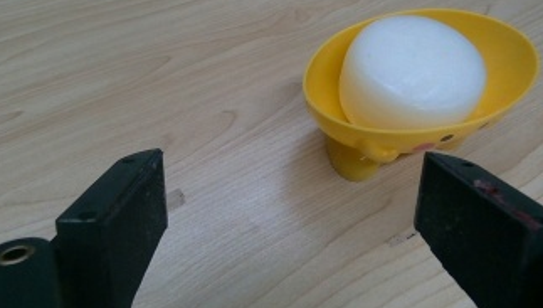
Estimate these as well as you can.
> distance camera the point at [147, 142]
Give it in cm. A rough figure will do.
Around 21 centimetres
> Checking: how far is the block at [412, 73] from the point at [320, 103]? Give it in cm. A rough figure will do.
Around 4 centimetres
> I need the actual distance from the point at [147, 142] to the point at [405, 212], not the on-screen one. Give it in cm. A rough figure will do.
Around 15 centimetres
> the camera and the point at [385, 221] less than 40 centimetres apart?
Yep
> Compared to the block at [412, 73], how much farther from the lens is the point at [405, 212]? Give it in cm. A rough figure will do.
Around 4 centimetres
